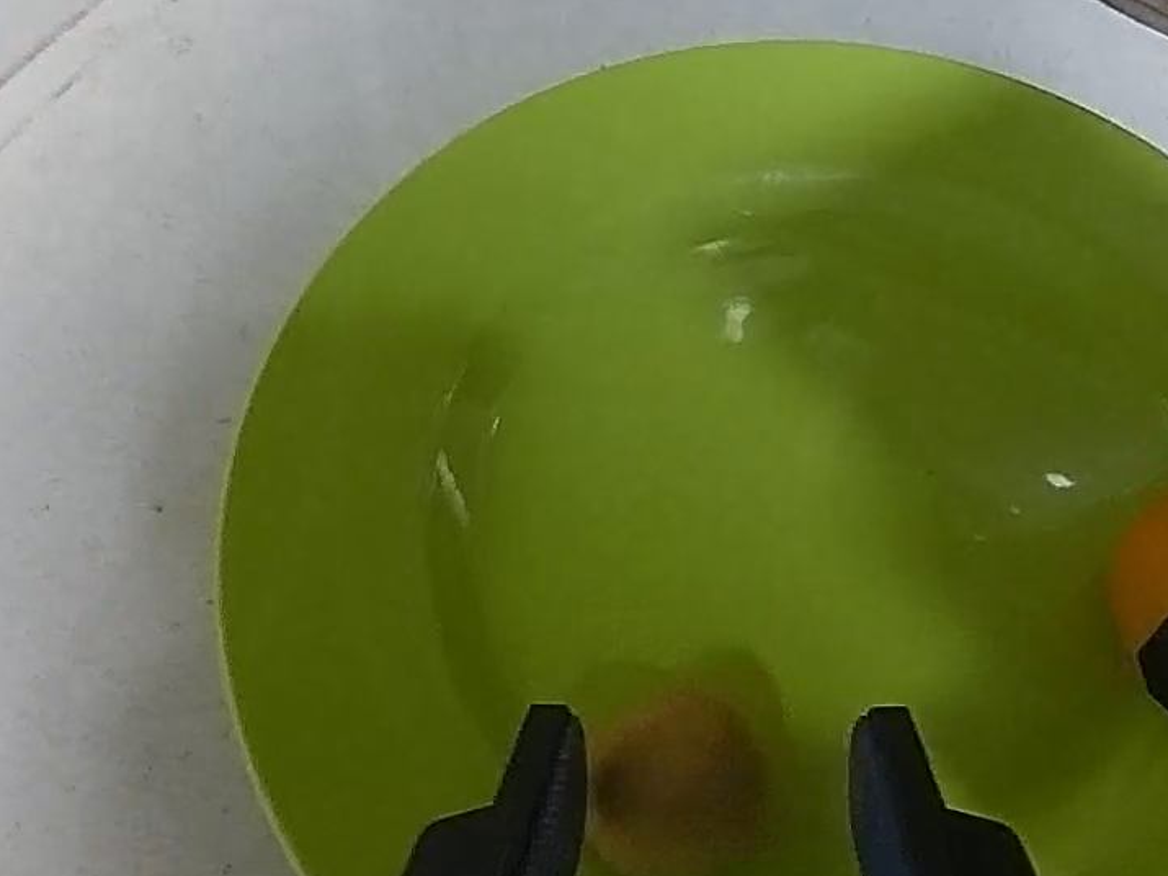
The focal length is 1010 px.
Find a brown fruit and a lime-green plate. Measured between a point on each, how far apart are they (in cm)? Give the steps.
Brown fruit: pixel (678, 775), depth ≈ 13.1 cm
Lime-green plate: pixel (788, 378), depth ≈ 18.9 cm
Offset across the image ≈ 6.1 cm
Depth offset = 18.9 - 13.1 = 5.8 cm
Total distance = sqrt(offset across the image^2 + depth offset^2) = sqrt(6.1^2 + 5.8^2) = 8.4 cm
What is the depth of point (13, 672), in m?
0.15
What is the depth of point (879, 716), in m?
0.12
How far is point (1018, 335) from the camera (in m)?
0.20
